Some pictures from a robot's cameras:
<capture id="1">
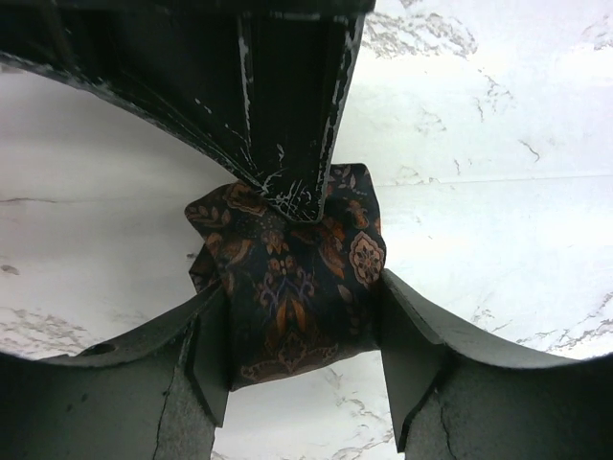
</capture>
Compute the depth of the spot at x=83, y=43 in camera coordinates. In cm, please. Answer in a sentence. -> The estimated depth of the spot at x=83, y=43 from the camera is 7.9 centimetres.
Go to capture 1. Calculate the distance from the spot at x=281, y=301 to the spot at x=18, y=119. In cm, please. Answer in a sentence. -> The 3D distance between the spot at x=281, y=301 and the spot at x=18, y=119 comes to 13.2 centimetres.
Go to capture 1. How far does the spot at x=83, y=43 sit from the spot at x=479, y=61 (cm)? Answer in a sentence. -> The spot at x=479, y=61 and the spot at x=83, y=43 sit about 15.1 centimetres from each other.
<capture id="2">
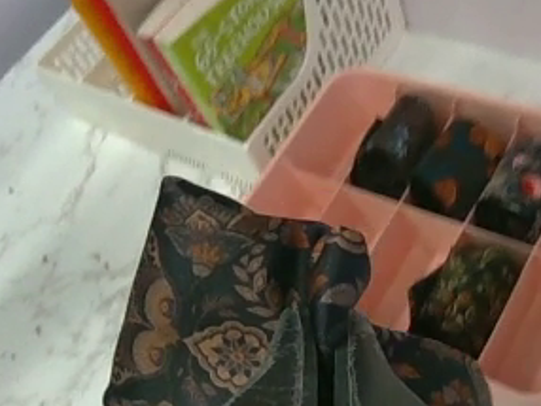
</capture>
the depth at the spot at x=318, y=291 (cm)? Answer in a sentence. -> The spot at x=318, y=291 has a depth from the camera of 14.1 centimetres.
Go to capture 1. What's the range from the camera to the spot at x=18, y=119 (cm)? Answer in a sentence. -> The z-distance from the camera to the spot at x=18, y=119 is 15.1 centimetres.
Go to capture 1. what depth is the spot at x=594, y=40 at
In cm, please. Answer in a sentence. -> The estimated depth of the spot at x=594, y=40 from the camera is 16.5 centimetres.
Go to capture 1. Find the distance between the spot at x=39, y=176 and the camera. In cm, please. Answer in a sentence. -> The spot at x=39, y=176 sits 15.7 centimetres from the camera.
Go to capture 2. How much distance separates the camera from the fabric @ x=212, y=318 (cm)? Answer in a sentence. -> The fabric @ x=212, y=318 appears at a camera distance of 16.0 centimetres.
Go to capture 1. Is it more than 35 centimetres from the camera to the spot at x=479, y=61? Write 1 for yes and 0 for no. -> 0
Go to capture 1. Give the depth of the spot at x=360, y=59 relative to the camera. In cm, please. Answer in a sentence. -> In camera coordinates, the spot at x=360, y=59 has a depth of 15.8 centimetres.
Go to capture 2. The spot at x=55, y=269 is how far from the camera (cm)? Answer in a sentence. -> The camera's distance to the spot at x=55, y=269 comes out to 79.1 centimetres.
